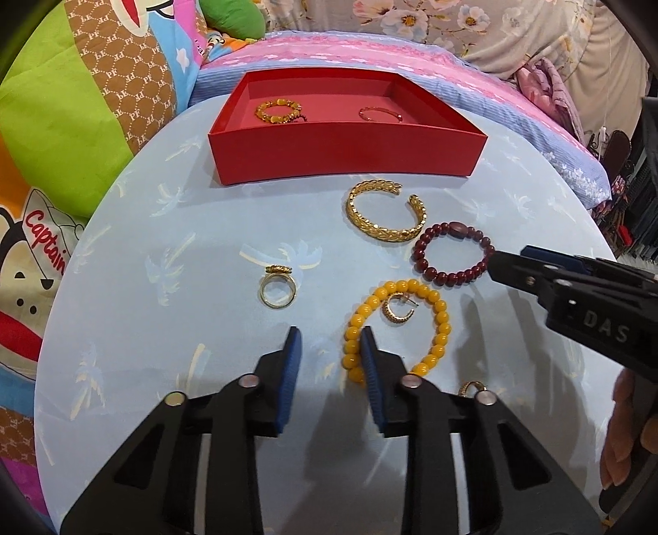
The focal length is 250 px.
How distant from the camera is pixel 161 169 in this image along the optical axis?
0.206 metres

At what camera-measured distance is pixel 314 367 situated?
0.120 metres

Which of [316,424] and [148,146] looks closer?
[316,424]

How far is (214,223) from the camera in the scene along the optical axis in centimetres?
16.7

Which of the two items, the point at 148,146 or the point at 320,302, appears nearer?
the point at 320,302

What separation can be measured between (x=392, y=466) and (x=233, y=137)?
0.728 feet

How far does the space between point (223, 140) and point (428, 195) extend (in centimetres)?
16.8

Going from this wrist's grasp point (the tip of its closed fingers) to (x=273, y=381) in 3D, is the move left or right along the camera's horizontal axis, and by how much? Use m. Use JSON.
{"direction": "left", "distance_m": 0.019}

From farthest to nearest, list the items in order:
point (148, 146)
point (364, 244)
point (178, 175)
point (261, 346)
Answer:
1. point (148, 146)
2. point (178, 175)
3. point (364, 244)
4. point (261, 346)

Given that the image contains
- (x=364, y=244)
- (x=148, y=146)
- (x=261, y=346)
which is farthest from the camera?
(x=148, y=146)

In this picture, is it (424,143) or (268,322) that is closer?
(268,322)

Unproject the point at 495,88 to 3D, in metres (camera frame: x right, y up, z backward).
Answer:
(0.586, 0.631, -0.575)

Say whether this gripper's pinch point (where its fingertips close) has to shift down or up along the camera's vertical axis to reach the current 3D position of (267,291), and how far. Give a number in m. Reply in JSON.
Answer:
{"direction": "up", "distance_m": 0.021}

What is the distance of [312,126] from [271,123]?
13.7cm

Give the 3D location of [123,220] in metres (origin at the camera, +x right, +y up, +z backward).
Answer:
(-0.180, 0.041, -0.166)

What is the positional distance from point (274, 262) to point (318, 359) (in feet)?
0.211

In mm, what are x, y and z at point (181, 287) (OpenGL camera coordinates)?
(-92, -12, -138)

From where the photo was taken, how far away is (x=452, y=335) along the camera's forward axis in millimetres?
131

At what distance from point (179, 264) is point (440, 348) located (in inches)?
6.62

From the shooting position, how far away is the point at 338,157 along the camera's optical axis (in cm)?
18.8

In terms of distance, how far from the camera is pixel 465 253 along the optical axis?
16.6 cm

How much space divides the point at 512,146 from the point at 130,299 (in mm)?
518

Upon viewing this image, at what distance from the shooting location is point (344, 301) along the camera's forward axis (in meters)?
0.140

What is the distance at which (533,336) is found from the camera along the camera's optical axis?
0.427 ft

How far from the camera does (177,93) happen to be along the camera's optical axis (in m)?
0.286

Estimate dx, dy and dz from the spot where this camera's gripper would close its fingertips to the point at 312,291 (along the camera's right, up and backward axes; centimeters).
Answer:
(-0.9, 2.1, -1.3)

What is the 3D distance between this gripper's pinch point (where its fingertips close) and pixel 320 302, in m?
0.019
